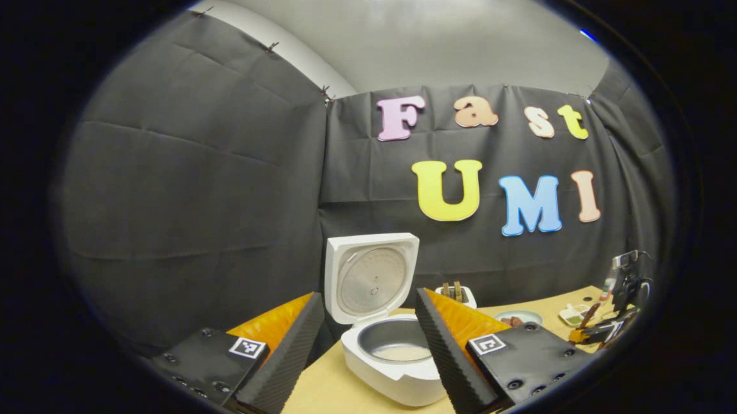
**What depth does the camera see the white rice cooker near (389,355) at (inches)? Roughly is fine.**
About 15 inches.

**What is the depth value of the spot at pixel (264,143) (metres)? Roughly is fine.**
About 0.82 metres.

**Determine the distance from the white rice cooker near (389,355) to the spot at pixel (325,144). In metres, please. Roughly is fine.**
About 1.30 metres.

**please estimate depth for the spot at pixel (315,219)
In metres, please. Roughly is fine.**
About 1.12 metres.

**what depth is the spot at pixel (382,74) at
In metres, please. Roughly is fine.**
About 2.52 metres.

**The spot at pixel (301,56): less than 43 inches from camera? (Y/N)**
N.

